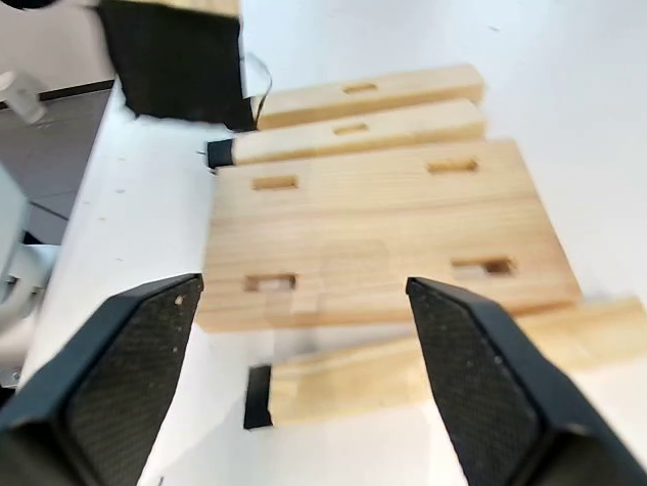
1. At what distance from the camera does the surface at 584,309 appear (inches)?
7.1 inches
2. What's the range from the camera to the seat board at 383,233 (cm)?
21.1 centimetres
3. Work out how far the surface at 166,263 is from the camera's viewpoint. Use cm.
24.4 centimetres
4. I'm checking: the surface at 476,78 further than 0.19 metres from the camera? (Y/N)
Y
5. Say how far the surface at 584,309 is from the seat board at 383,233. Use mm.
122 millimetres
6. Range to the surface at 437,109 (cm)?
26.7 centimetres
